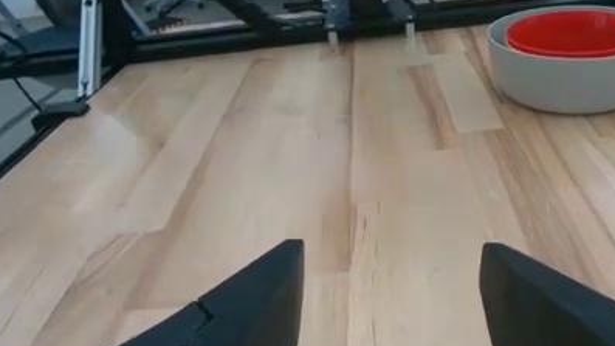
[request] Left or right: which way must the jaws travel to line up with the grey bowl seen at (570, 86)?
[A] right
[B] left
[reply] [A]
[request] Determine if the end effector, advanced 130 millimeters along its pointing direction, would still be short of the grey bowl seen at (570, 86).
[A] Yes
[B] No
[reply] [A]
